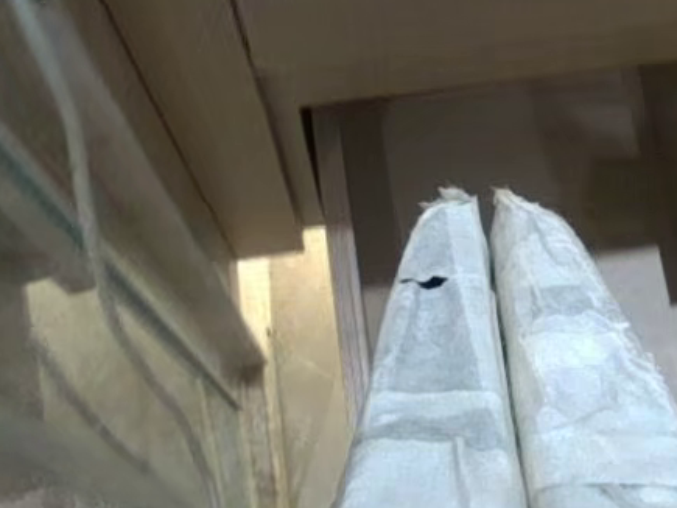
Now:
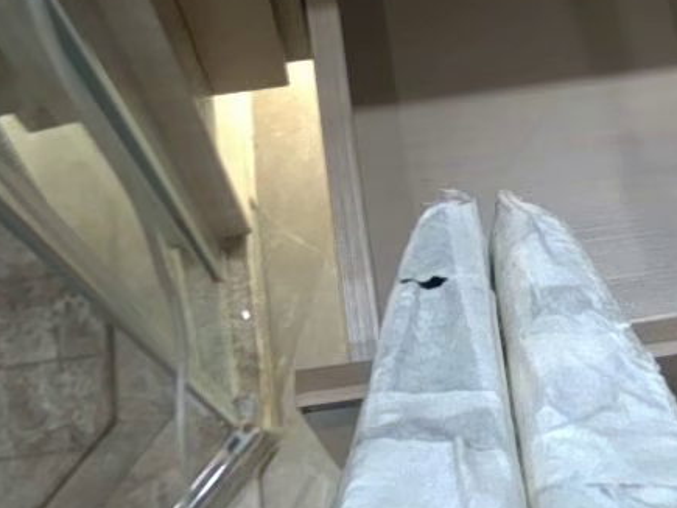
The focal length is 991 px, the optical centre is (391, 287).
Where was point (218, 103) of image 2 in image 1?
[241, 269]
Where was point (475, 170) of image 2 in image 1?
hidden
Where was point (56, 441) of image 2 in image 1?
out of view
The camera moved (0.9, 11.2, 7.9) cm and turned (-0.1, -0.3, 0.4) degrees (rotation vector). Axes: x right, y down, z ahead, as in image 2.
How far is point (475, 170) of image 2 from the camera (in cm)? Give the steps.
Match in image 1: hidden, so can't triangulate
Estimated depth ≈ 61.8 cm
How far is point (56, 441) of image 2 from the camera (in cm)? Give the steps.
Match in image 1: out of view, so can't triangulate
Estimated depth ≈ 77.7 cm
